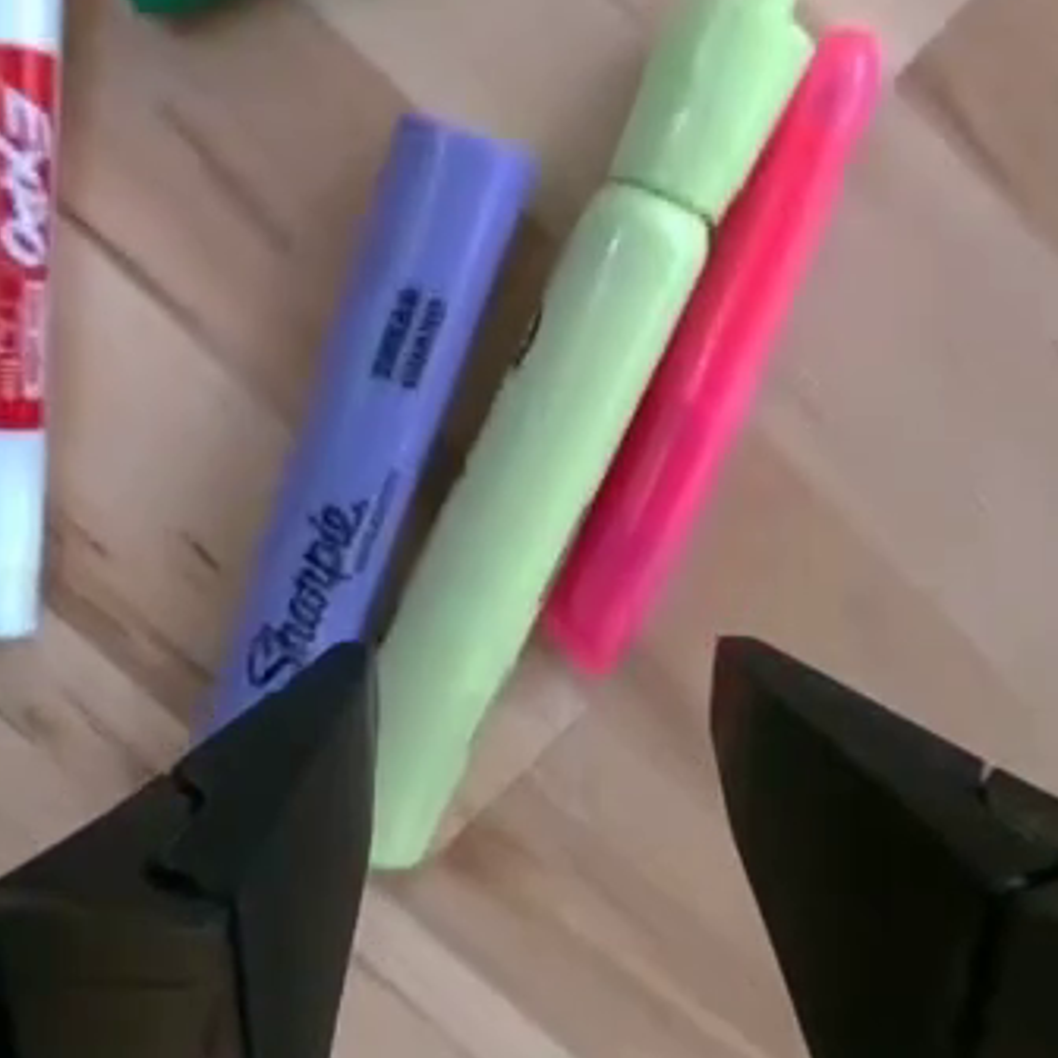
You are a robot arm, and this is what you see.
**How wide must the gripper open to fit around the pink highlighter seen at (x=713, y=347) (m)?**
0.012 m.

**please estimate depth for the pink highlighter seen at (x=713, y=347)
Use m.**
0.130 m.

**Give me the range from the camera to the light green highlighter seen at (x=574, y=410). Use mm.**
126 mm.

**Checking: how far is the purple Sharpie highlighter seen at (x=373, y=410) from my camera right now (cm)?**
12.6 cm.

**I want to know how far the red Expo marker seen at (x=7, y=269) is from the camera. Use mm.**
131 mm.

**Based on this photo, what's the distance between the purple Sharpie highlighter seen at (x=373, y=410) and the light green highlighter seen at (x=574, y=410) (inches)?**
1.0 in.

